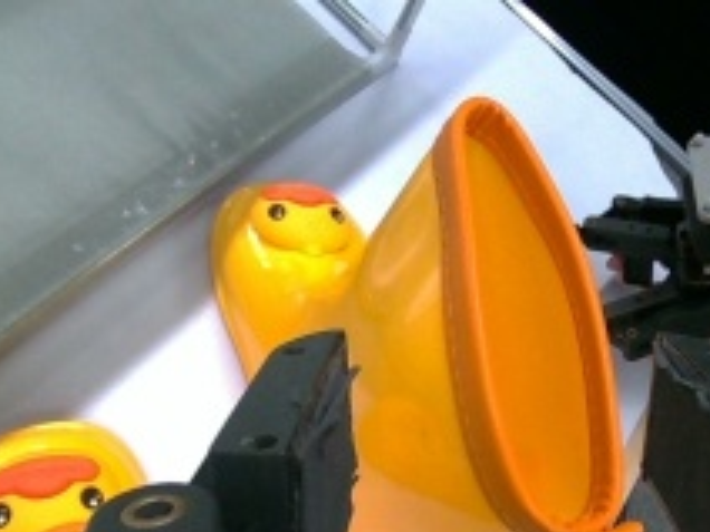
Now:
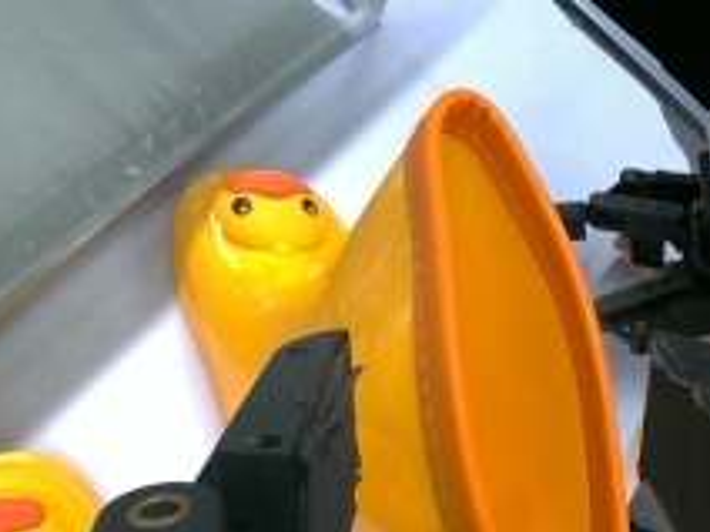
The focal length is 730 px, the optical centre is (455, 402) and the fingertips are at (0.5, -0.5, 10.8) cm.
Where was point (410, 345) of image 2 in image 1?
[438, 319]
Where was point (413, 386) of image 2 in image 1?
[443, 353]
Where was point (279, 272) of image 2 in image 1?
[308, 271]
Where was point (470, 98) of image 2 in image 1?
[488, 104]
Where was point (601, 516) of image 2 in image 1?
[598, 450]
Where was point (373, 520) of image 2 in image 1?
[399, 483]
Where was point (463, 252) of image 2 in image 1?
[479, 235]
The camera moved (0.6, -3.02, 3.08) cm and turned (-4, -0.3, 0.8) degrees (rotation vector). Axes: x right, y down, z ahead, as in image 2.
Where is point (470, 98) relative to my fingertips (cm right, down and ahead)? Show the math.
In image 1: (488, 104)
Lens distortion: small
Corrected for the turn = (488, 104) rotated by (4, 0.3, -0.8) degrees = (488, 42)
Shift in y = 42 − 98 = -56 px
Pixels from centre = 42 − 402 = -360 px
Depth = (focal length × move down − pixels from centre × move ahead) / shift = (730 × (-3.02) − (-360) × 3.08) / (-56) = (-2204.6 − (-1108.8)) / (-56) = -1095.8 / (-56) = 19.6 cm
Right of the camera = (x − centre x) × depth / focal length = (470 − 455) × 19.6 / 730 = 0.4 cm
Down from the camera = (y − centre y) × depth / focal length = (98 − 402) × 19.6 / 730 = -8.2 cm
Offset = (right, down, depth) − fingertips = (0.4, -8.2, 19.6) − (0.5, -0.5, 10.8) = (-0.1, -7.7, 8.8) cm
Between the fingers? no
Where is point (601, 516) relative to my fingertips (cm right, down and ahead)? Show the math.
In image 1: (598, 450)
Lens distortion: small
Corrected for the turn = (598, 450) rotated by (4, 0.3, -0.8) degrees = (602, 397)
Shift in y = 397 − 516 = -119 px
Pixels from centre = 397 − 402 = -5 px
Depth = (focal length × move down − pixels from centre × move ahead) / shift = (730 × (-3.02) − (-5) × 3.08) / (-119) = (-2204.6 − (-15.4)) / (-119) = -2189.2 / (-119) = 18.4 cm
Right of the camera = (x − centre x) × depth / focal length = (601 − 455) × 18.4 / 730 = 3.7 cm
Down from the camera = (y − centre y) × depth / focal length = (516 − 402) × 18.4 / 730 = 2.9 cm
Offset = (right, down, depth) − fingertips = (3.7, 2.9, 18.4) − (0.5, -0.5, 10.8) = (3.2, 3.4, 7.6) cm
Between the fingers? no
